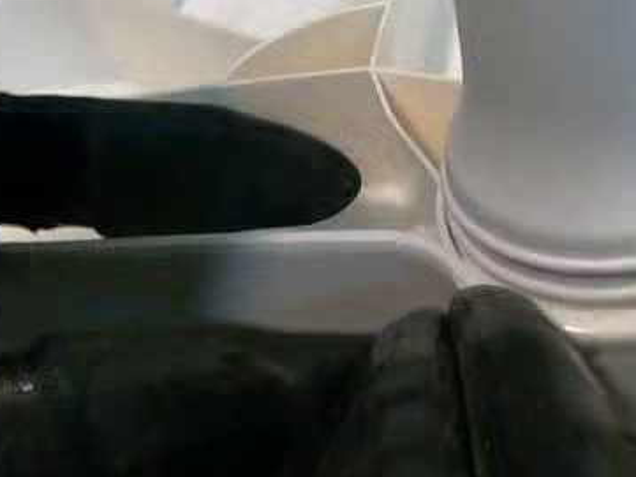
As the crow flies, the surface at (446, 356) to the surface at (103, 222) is 3 inches.
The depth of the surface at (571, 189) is 3 inches.
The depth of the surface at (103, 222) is 5 inches.
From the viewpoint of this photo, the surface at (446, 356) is 3 inches away.
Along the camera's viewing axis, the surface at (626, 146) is 3 inches out.
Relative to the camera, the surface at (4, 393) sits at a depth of 3 inches.
